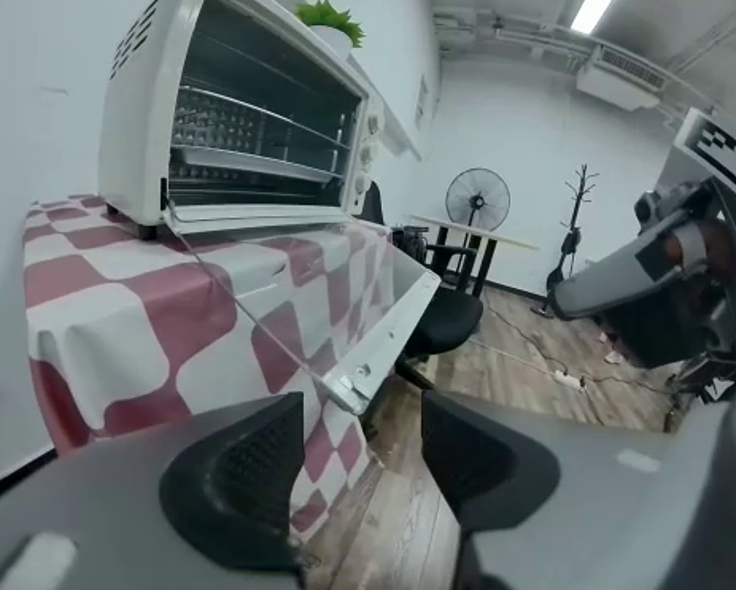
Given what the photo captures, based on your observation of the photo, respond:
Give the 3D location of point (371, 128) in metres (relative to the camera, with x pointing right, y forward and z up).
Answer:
(0.008, 0.396, 0.315)

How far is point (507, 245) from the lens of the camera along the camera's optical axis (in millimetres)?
2568

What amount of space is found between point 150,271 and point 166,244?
0.07m

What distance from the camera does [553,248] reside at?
2.38 metres

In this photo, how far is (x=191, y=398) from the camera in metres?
0.14

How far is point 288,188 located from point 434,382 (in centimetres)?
108.4

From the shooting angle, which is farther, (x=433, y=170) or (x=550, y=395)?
(x=433, y=170)

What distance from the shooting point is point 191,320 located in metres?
0.14

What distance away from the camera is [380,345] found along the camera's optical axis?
182 millimetres

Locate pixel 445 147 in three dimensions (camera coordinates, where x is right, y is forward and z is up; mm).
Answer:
(937, 2498, 1743)

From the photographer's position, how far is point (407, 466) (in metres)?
0.71

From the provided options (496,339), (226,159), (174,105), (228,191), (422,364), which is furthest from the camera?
(496,339)

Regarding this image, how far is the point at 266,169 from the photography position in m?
0.27

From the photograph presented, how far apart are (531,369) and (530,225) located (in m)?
1.87

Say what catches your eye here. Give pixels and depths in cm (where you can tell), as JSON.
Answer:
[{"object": "white handle bar", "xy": [388, 331], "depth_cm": 20.5}, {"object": "red-and-white checked tablecloth", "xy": [104, 295]}, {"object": "white toaster oven", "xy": [245, 118], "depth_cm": 39.6}]

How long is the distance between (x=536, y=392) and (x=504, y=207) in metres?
1.99

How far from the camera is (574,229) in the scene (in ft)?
6.33

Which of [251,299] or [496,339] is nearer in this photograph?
[251,299]
